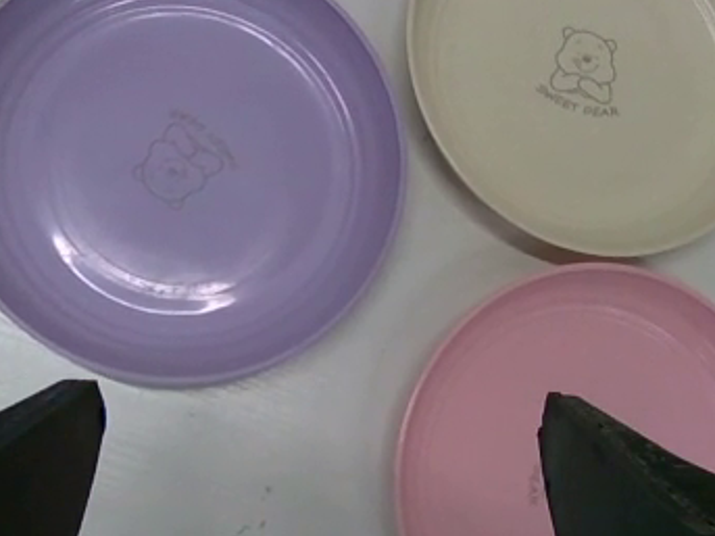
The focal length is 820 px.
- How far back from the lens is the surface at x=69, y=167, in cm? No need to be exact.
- 36 cm
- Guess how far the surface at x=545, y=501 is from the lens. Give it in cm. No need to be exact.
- 38 cm
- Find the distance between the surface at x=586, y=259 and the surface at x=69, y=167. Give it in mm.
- 248 mm
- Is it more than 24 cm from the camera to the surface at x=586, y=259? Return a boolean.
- true
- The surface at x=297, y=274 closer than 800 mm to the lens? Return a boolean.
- true
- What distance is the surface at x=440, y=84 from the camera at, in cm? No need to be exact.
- 40 cm
